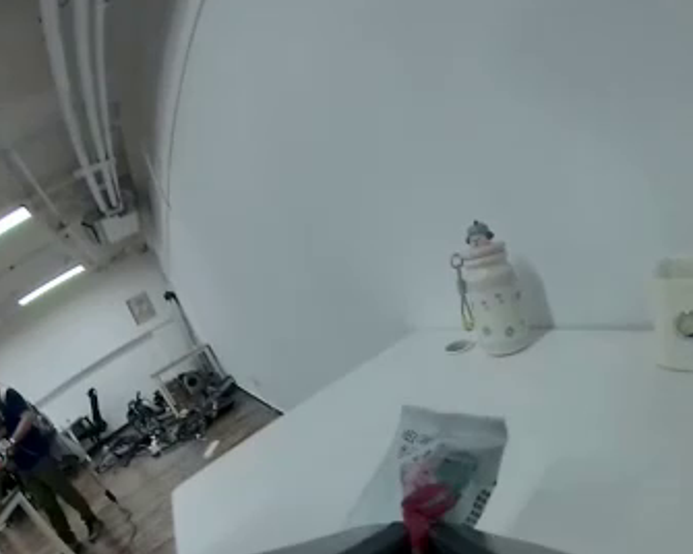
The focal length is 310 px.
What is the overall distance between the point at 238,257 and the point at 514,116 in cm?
145.9

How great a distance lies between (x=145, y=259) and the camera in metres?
5.694

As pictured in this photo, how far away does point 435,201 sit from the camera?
587 millimetres

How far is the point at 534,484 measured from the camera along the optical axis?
180 mm

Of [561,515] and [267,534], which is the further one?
[267,534]

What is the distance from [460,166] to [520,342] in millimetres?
311

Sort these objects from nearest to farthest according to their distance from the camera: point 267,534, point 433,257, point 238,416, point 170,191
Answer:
point 267,534 < point 433,257 < point 170,191 < point 238,416

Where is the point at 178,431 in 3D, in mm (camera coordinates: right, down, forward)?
(-2130, 1714, 3400)

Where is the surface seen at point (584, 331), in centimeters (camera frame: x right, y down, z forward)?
(36.5, 6.5, 39.3)

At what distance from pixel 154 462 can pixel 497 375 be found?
13.391 feet

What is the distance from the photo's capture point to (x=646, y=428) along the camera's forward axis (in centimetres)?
16.8

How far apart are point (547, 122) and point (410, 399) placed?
441mm

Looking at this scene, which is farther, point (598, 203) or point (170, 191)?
point (170, 191)

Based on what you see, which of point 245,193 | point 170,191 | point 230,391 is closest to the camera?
point 245,193

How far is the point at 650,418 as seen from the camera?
0.577 feet

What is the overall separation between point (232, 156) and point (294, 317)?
27.87 inches

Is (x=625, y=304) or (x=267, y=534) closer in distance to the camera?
(x=267, y=534)

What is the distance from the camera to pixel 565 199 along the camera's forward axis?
1.263 feet

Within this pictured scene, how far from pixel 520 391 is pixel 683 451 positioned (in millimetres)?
201

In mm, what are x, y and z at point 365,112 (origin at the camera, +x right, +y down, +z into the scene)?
(28, -343, 660)

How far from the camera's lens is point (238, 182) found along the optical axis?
4.388 ft

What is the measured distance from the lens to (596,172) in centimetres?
33.8

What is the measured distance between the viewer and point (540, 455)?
20.7 cm
